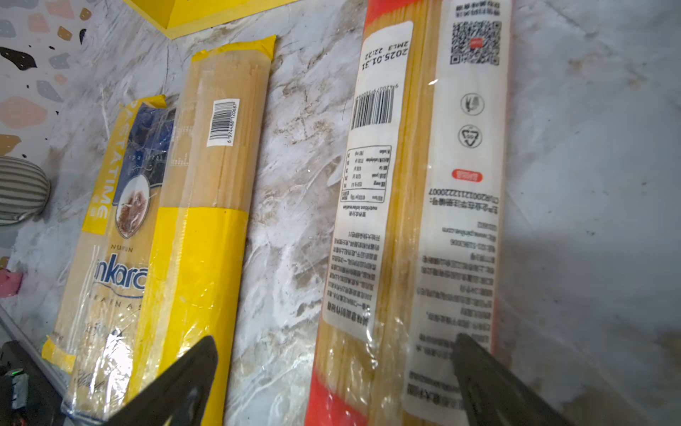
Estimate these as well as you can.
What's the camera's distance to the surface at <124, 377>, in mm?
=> 189 mm.
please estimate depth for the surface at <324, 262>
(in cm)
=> 15.7 cm.
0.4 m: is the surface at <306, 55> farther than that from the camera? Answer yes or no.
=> No.
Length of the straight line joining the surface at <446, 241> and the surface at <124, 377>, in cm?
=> 25.8 cm.
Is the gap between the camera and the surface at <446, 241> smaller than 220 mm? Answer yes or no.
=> Yes.
